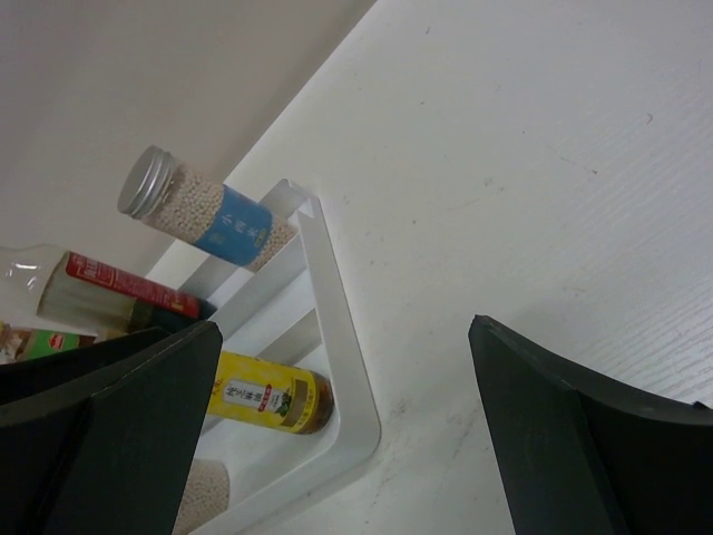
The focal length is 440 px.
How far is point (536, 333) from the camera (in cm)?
23.0
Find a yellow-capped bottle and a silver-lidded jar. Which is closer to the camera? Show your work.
Yellow-capped bottle: pixel (261, 392), depth ≈ 27.6 cm
Silver-lidded jar: pixel (167, 194), depth ≈ 32.4 cm
Compare the depths: 27.6 < 32.4
Closer: yellow-capped bottle
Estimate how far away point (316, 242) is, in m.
0.369
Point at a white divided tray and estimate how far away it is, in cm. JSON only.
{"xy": [283, 314], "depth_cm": 39.5}
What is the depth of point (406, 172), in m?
0.355
